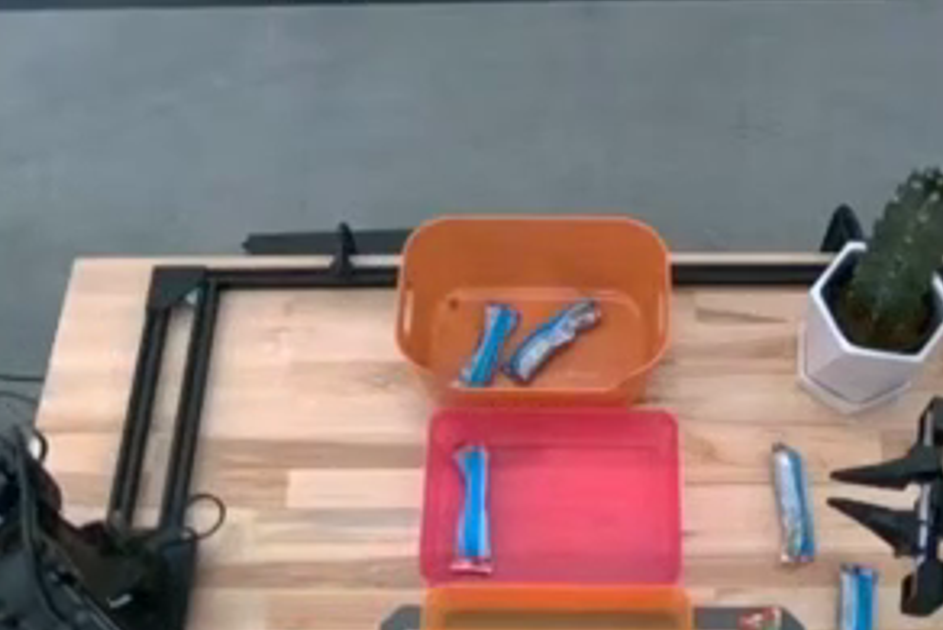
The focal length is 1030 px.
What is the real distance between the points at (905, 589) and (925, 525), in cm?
5.9
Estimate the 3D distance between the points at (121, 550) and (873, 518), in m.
0.653
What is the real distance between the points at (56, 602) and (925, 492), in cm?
67.5
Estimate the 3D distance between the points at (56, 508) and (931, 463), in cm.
68.0
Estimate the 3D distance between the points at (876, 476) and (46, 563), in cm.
64.2
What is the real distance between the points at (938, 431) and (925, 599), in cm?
14.5
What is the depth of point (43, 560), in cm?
64.0
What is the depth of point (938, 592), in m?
0.834
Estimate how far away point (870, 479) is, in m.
0.900
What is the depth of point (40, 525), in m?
0.659
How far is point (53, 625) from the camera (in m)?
0.645
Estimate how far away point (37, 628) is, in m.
0.641
